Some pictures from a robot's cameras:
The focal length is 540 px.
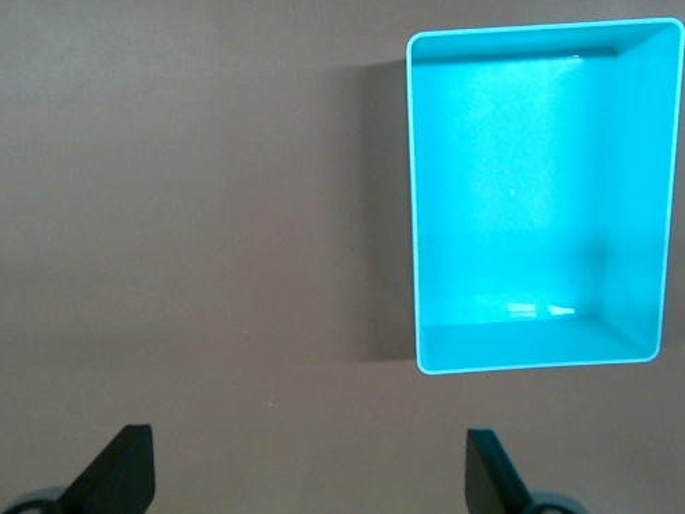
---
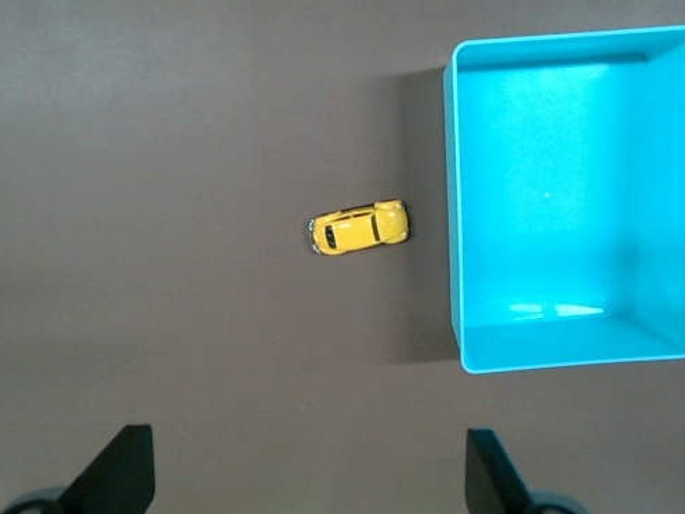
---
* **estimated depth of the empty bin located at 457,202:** 49.9 centimeters
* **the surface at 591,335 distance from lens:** 59.5 centimeters
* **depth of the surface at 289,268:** 62.3 centimeters
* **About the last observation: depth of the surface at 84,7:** 55.7 centimeters
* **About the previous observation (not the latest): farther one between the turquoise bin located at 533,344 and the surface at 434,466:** The surface at 434,466
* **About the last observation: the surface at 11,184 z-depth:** 60.0 centimeters
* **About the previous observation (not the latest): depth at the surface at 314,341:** 63.2 centimeters
